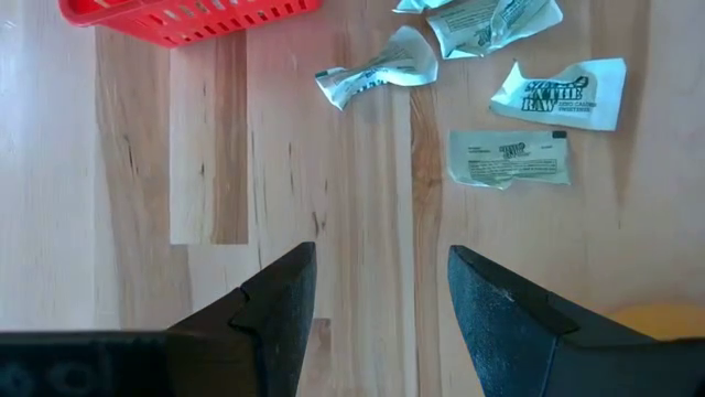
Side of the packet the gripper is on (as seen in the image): left
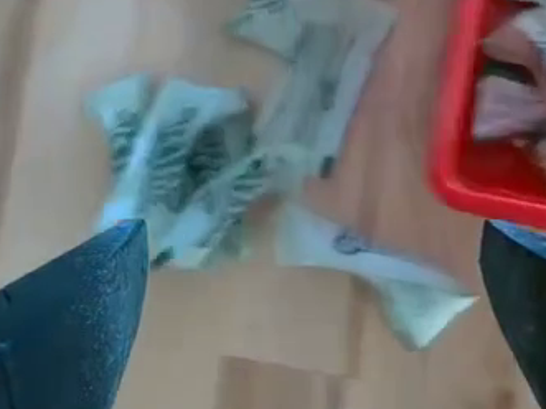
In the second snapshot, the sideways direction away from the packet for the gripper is left.
